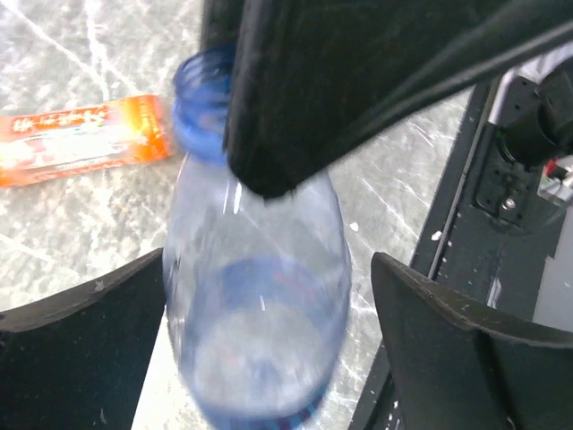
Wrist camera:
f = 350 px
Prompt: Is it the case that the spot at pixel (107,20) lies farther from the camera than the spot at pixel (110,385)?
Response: yes

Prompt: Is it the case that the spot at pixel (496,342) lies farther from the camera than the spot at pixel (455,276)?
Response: no

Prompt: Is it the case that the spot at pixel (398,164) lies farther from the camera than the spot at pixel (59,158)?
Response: yes

